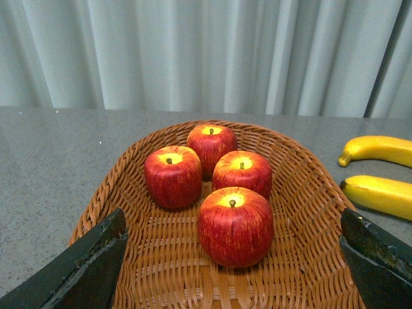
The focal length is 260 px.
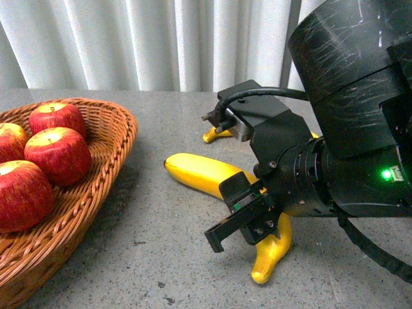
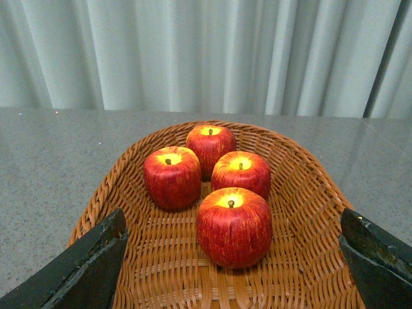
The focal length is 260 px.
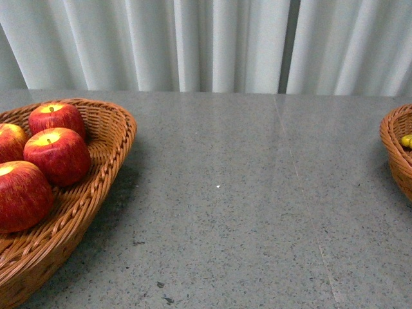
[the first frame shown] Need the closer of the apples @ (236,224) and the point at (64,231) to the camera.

the apples @ (236,224)

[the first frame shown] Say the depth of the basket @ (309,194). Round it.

28 cm

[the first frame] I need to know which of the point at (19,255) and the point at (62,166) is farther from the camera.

the point at (62,166)

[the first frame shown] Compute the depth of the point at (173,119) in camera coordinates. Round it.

60 cm

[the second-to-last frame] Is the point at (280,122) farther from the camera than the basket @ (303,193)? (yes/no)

yes

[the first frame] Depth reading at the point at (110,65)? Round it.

59 cm

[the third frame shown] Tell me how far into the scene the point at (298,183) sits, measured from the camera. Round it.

31 cm

